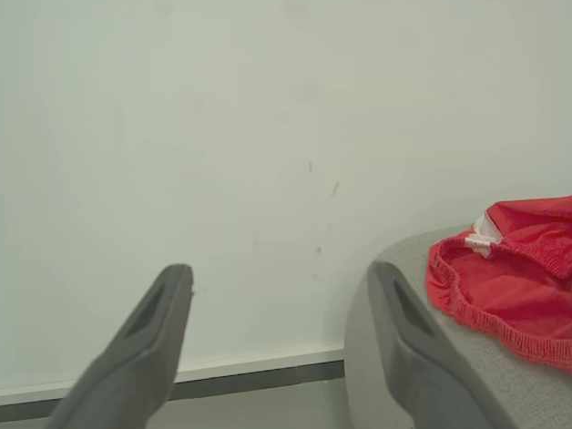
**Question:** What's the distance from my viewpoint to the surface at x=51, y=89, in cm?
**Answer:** about 55.2cm

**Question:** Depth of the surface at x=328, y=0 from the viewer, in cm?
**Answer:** about 53.6cm

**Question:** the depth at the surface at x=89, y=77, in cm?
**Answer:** about 55.0cm

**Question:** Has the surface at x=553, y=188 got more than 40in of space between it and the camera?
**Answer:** no

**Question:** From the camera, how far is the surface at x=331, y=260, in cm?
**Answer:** about 66.4cm

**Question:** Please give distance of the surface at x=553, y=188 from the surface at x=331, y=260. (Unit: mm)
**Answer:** about 337mm

